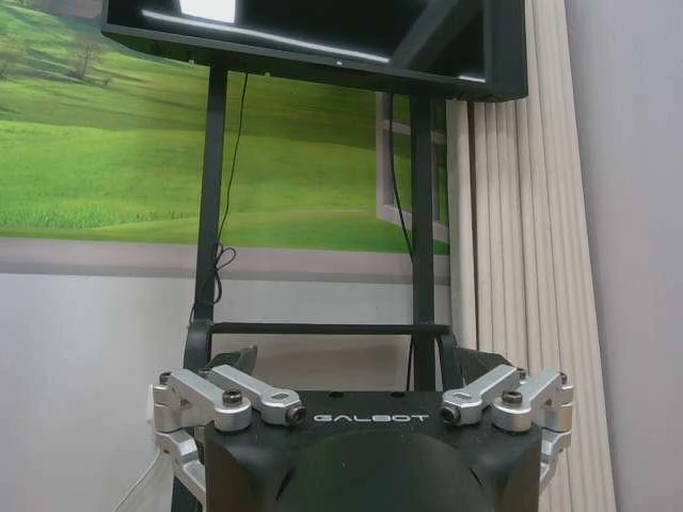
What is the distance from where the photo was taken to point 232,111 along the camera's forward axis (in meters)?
1.113

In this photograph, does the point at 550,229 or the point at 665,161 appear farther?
the point at 550,229

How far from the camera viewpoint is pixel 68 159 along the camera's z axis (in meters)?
1.024

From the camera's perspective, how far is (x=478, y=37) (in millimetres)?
1009

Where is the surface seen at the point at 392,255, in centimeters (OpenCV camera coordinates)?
(15.2, -1.2, 115.1)

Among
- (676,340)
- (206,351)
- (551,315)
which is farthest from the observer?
(551,315)

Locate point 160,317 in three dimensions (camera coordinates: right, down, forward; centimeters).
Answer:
(-43.1, 14.1, 101.9)

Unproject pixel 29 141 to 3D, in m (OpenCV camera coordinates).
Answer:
(-0.754, -0.291, 1.012)

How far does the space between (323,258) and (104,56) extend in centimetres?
77.7

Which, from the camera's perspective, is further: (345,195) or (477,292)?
(345,195)

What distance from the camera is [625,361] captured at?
1020 mm

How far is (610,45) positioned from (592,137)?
23.2 cm

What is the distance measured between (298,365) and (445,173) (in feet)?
2.223

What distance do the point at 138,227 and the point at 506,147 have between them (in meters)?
0.969

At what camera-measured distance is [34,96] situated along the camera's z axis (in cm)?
102.7

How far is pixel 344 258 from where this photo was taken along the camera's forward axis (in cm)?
112.3

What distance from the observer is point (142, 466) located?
38.14 inches

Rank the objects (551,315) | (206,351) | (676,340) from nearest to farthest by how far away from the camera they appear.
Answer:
(206,351)
(676,340)
(551,315)

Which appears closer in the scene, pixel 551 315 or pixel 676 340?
pixel 676 340

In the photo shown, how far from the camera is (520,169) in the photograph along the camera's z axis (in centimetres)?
110.2

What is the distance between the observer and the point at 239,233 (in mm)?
1081

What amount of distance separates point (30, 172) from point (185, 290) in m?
0.469

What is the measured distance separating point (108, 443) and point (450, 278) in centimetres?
93.3
